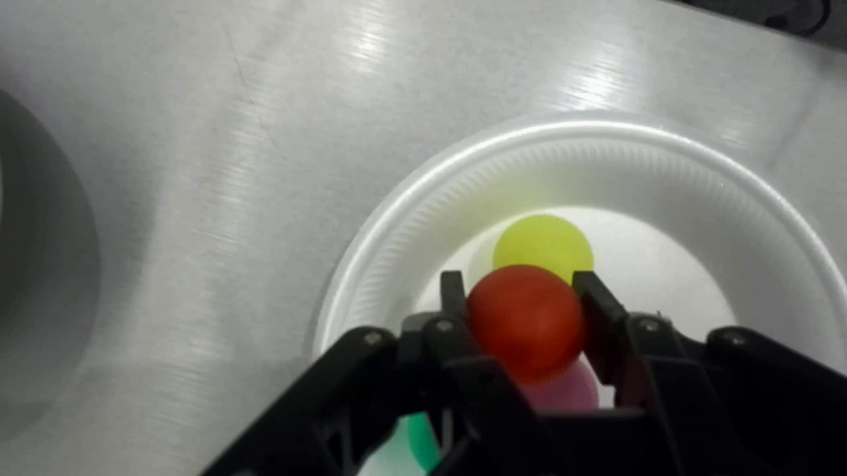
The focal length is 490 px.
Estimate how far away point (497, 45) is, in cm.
21.9
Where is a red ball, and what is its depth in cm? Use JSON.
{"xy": [526, 324], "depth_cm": 14.4}
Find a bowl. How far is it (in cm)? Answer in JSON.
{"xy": [413, 238], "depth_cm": 20.2}
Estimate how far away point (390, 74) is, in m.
0.219
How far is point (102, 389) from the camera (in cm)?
22.0
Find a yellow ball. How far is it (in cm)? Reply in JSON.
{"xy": [542, 240], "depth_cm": 21.0}
